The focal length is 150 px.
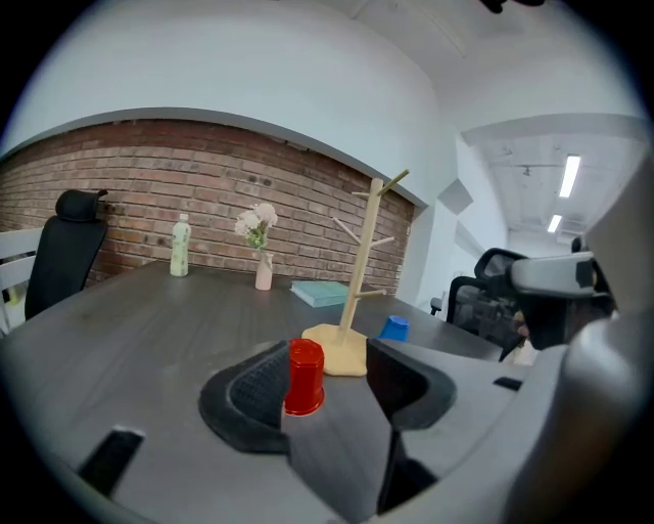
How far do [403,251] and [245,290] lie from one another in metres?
1.10

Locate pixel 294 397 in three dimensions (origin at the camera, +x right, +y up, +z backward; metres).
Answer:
(-0.038, -0.155, -0.140)

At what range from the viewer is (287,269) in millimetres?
784

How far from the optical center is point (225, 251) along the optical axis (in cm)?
64.2

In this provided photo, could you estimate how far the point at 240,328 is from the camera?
286mm

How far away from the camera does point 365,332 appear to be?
386 mm

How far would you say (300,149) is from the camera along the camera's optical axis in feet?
2.29

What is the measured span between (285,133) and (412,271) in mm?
1169

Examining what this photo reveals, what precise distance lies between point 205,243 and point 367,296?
0.73 m

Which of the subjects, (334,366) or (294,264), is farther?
(294,264)

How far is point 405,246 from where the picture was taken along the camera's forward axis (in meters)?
1.13

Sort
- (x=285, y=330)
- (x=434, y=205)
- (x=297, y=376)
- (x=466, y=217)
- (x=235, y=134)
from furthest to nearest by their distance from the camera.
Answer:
(x=466, y=217)
(x=434, y=205)
(x=235, y=134)
(x=285, y=330)
(x=297, y=376)

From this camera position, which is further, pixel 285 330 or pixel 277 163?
pixel 277 163

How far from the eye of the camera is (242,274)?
636 mm

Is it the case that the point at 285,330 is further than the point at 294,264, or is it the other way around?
the point at 294,264

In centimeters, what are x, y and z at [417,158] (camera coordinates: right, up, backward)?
(63.0, 73.6, -88.1)

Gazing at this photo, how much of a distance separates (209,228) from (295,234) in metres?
0.41

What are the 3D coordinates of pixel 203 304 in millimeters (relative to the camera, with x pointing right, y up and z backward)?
(-317, -108, -323)

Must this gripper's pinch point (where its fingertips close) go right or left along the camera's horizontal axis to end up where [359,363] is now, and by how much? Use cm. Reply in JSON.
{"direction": "right", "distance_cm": 4.7}

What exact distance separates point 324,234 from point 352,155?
44.3 cm

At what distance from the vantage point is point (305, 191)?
0.75m

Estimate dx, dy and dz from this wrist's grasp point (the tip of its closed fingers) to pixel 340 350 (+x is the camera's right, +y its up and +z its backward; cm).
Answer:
(1.6, -11.7, -16.2)

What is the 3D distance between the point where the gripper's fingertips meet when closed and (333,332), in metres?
0.25

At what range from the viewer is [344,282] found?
36.27 inches

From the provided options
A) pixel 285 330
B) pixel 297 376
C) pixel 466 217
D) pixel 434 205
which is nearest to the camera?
pixel 297 376

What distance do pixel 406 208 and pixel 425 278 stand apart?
0.55 meters

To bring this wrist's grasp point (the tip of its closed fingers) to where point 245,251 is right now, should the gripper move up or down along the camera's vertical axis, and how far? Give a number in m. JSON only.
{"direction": "up", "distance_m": 0.105}
